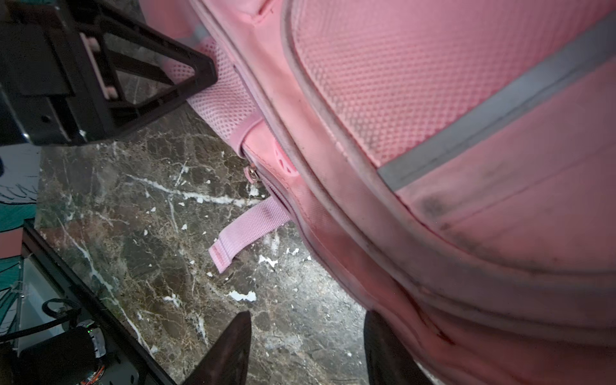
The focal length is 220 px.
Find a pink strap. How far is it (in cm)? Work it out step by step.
Location: (266, 217)
Endpoints: (235, 219), (252, 242)
Span in the image = √((252 − 235)² + (242 − 219)²) = 29 px
Real span ≈ 2.5 cm
Distance from the camera = focal length × real span ÷ span in the image = 220 × 2.5 ÷ 29 = 19.0 cm
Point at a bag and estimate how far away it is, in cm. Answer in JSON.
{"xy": [418, 122], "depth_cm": 7.8}
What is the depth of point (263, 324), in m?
0.19
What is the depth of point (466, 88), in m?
0.07
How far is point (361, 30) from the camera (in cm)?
8.6
